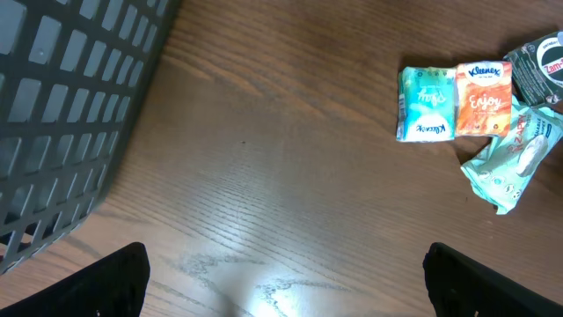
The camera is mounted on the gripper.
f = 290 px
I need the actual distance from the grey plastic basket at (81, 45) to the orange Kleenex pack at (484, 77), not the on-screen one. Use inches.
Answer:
approx. 13.6 in
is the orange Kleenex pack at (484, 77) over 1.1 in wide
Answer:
yep
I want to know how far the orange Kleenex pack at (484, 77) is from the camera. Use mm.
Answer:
approx. 280 mm
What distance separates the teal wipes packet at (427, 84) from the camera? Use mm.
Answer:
approx. 282 mm
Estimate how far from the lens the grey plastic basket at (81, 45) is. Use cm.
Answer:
approx. 18.3 cm
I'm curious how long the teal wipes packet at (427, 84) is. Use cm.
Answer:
approx. 7.3 cm
